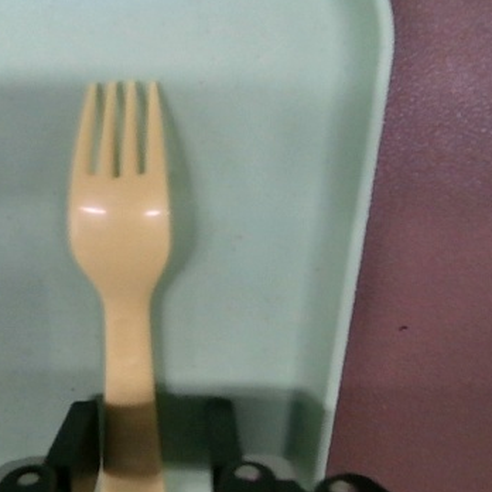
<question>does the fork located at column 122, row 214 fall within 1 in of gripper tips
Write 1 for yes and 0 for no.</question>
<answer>0</answer>
